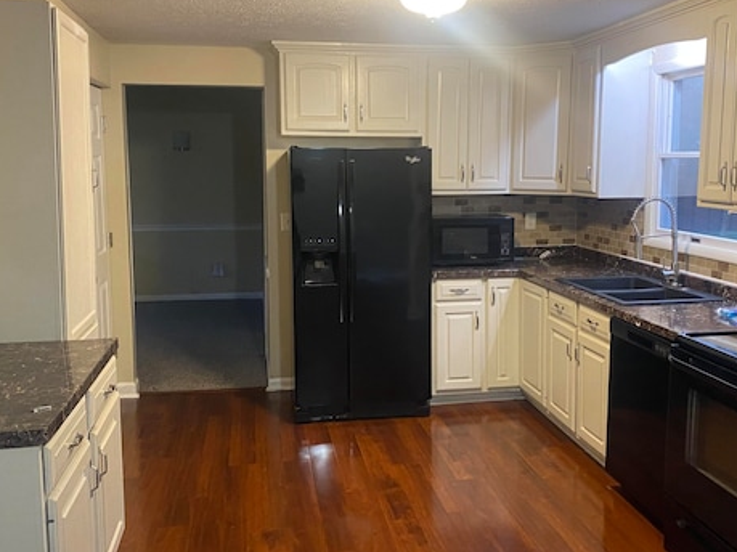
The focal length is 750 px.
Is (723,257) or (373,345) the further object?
(373,345)

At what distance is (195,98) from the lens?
8000 millimetres

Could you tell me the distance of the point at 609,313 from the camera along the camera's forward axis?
3.41 metres

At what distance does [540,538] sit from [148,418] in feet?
8.38

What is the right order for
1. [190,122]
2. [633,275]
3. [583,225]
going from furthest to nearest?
1. [190,122]
2. [583,225]
3. [633,275]

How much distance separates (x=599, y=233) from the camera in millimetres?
4884

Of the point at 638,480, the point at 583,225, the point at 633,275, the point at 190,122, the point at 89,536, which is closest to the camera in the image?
the point at 89,536

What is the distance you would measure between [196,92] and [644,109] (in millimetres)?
5047

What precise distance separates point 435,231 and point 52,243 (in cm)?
258

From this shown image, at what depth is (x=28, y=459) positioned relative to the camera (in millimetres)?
1886

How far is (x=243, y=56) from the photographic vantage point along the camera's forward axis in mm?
4788

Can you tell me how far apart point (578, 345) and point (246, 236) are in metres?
5.32

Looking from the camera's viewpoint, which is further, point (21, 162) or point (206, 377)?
point (206, 377)

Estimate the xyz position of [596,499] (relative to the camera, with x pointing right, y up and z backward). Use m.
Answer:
(1.05, -1.03, -3.41)

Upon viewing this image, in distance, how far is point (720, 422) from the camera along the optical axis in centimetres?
258

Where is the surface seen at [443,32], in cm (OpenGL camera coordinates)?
(43, 139, -426)

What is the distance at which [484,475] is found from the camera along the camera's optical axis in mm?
3690

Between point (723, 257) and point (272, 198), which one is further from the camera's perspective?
point (272, 198)

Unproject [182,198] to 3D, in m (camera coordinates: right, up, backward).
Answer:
(-2.04, 0.86, -8.30)

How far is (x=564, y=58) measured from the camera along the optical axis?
461cm

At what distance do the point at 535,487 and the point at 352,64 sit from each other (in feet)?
8.98

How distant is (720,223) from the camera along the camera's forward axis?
374cm

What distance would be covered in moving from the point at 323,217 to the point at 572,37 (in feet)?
6.04
